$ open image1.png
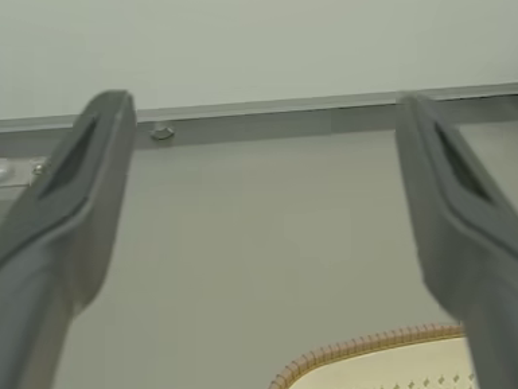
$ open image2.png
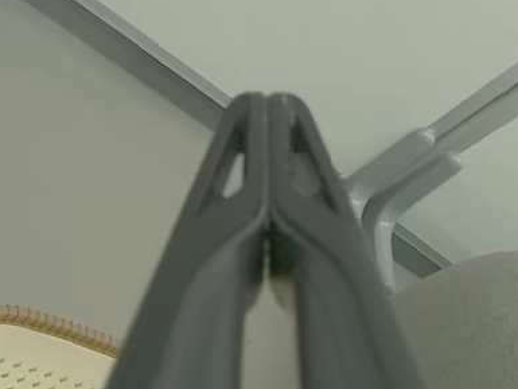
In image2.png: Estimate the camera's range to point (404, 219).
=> 1.091 m
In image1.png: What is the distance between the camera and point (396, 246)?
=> 0.821 m
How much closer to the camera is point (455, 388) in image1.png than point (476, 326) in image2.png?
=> 0.164 m
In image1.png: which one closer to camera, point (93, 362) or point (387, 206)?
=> Point (93, 362)
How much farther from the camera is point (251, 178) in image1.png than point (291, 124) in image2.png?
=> 0.836 m
